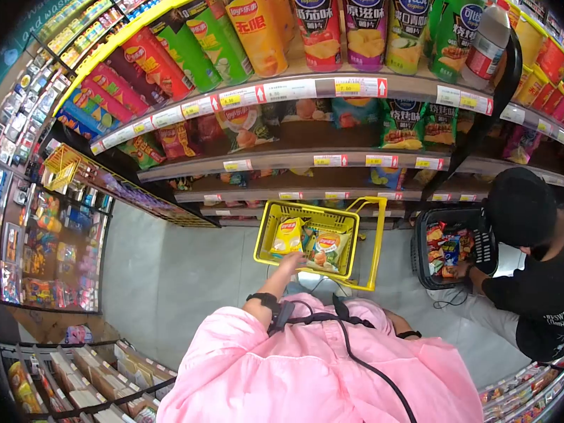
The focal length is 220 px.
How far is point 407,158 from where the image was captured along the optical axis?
0.739 m

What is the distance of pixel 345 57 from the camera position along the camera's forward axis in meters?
0.308

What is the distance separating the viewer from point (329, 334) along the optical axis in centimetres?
32.8

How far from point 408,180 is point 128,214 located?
7.952 feet

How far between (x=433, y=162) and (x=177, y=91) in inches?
27.10

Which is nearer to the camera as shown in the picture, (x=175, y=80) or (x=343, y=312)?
(x=175, y=80)

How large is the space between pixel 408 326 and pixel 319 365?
0.401 meters

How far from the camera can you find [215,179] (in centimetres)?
96.3

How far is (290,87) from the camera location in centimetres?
34.7

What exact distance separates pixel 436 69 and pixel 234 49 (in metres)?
0.364

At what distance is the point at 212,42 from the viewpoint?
0.844ft

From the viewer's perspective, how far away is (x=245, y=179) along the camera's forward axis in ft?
3.022

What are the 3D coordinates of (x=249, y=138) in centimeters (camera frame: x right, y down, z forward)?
(-9.3, -20.6, 58.7)

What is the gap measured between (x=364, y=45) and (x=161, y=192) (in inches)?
44.06

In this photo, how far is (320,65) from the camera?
1.025ft

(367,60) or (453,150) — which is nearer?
(367,60)

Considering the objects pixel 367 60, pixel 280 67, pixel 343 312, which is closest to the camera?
pixel 367 60

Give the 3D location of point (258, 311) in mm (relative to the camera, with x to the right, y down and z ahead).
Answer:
(-48, 203, 408)

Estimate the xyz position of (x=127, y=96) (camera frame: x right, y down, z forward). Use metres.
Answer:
(-0.355, -0.264, 0.350)

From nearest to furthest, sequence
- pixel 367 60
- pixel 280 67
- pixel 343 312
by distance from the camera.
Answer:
1. pixel 367 60
2. pixel 280 67
3. pixel 343 312

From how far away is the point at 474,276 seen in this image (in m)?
0.609

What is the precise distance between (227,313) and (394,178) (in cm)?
69.6

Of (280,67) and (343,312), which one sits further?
(343,312)
